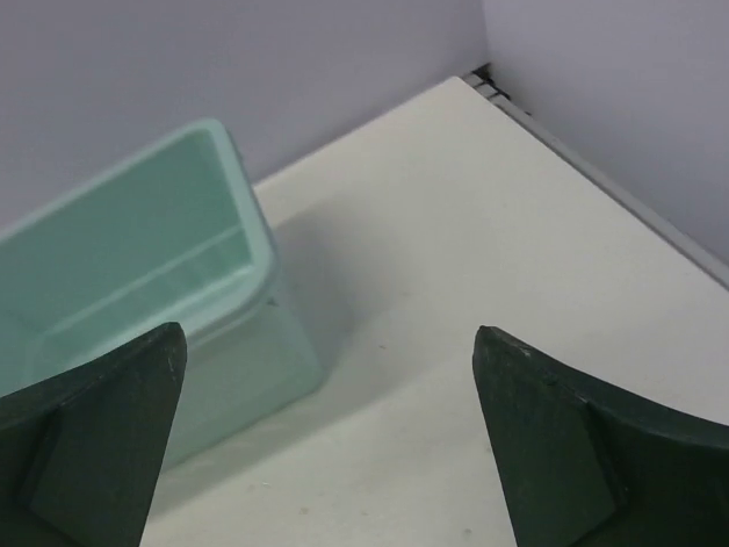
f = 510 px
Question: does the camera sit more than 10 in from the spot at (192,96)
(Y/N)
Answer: Y

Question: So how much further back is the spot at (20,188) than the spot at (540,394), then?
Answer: 15 in

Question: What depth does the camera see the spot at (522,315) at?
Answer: 15 in

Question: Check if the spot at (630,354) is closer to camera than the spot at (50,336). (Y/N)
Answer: Y

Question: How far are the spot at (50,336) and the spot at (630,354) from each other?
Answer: 19 in

